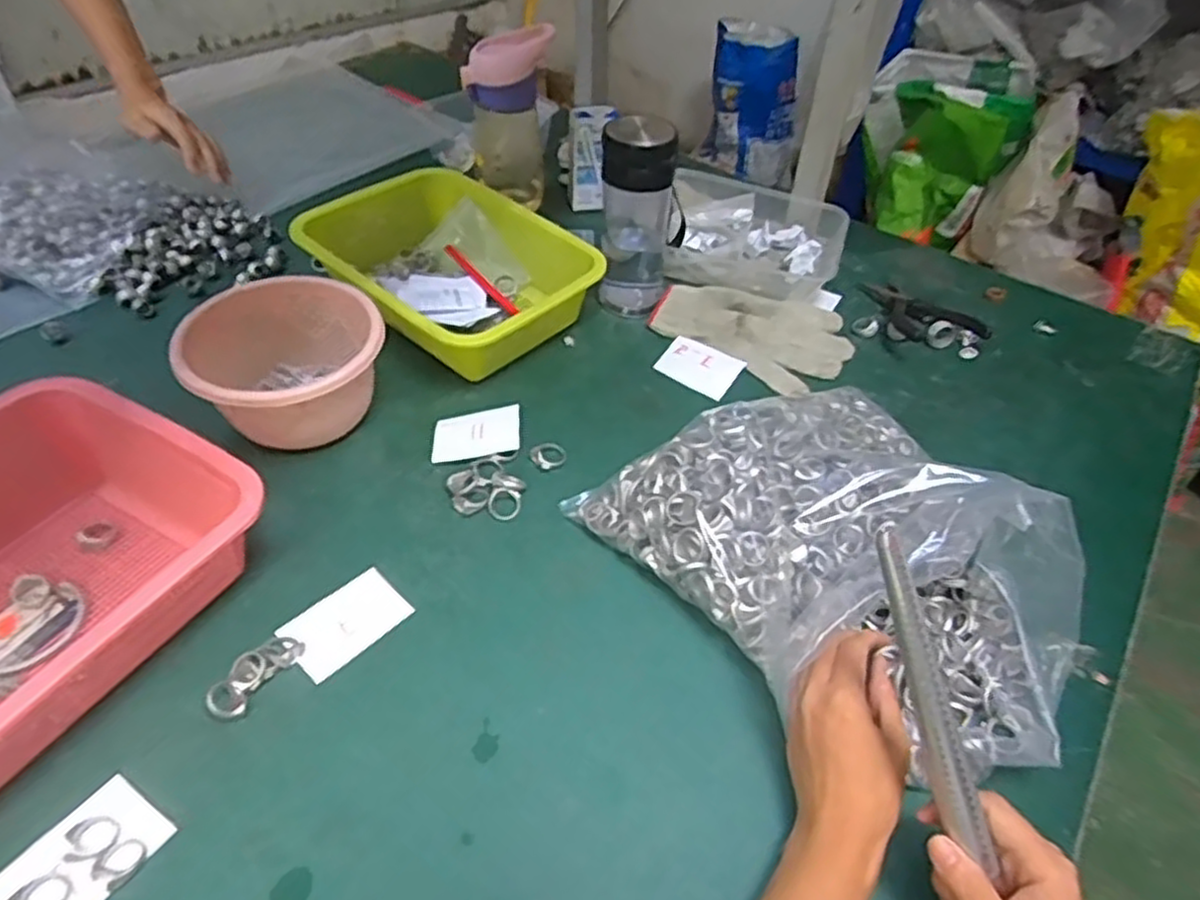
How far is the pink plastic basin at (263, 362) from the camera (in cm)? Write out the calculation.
Edges: (167, 350), (381, 348)
Actual size ≈ 17.6 cm
Size in pixels = √((381 − 167)² + (350 − 348)²) = 214 px
Focal length ≈ 740 px
Distance from the camera = focal length × actual size / size in pixels = 740 × 17.6 / 214 = 60.9 cm
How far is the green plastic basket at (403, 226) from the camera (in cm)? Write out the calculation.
Edges: (350, 193), (553, 337)
Actual size ≈ 24.2 cm
Size in pixels = √((553 − 350)² + (337 − 193)²) = 249 px
Distance from the camera = focal length × actual size / size in pixels = 740 × 24.2 / 249 = 71.9 cm
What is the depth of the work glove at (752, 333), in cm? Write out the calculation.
Edges: (670, 286), (841, 371)
Actual size ≈ 19.4 cm
Size in pixels = √((841 − 670)² + (371 − 286)²) = 191 px
Distance from the camera = focal length × actual size / size in pixels = 740 × 19.4 / 191 = 75.2 cm
